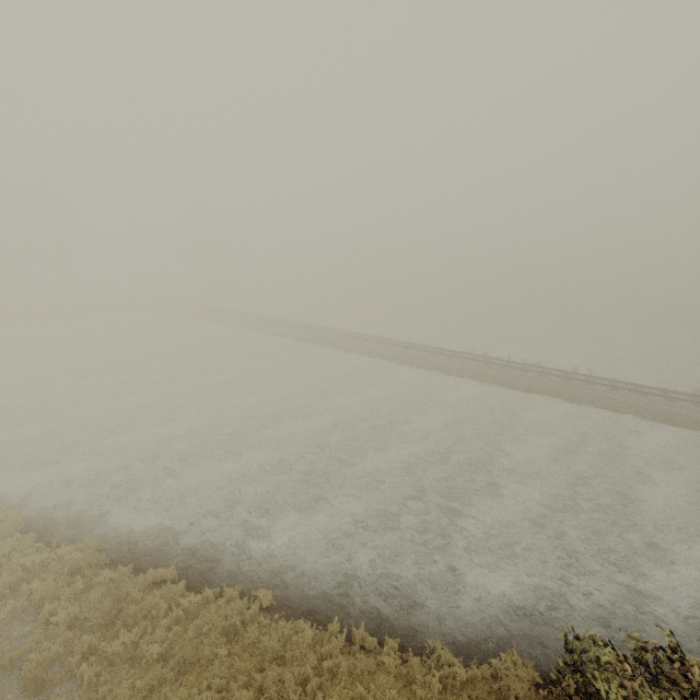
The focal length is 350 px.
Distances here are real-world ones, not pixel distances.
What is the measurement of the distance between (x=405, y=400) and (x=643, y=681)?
1780 centimetres

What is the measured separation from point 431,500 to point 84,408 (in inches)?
775

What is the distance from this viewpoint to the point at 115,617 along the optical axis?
8.45m

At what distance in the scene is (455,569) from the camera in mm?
10414

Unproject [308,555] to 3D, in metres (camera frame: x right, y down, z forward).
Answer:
(-1.25, 6.24, 10.66)

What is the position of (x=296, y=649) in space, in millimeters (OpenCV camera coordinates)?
(-1203, 6784, 7938)

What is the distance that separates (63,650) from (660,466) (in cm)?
2251

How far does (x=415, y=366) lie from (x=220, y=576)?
2220 centimetres

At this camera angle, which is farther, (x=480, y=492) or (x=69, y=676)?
(x=480, y=492)

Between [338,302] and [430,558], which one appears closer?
[430,558]

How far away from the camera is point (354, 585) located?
9680mm

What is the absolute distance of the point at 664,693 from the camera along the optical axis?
5.41 m

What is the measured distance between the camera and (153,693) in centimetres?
703

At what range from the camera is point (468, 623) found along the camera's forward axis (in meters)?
8.75

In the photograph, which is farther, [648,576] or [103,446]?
[103,446]

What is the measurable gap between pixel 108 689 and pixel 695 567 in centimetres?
1598

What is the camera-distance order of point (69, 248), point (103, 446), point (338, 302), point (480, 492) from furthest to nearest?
1. point (338, 302)
2. point (69, 248)
3. point (103, 446)
4. point (480, 492)

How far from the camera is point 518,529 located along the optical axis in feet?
39.7

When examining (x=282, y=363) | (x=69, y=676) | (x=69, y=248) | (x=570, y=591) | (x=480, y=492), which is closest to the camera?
(x=69, y=676)

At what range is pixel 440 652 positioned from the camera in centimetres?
748

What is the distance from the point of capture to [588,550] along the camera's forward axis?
11320 millimetres
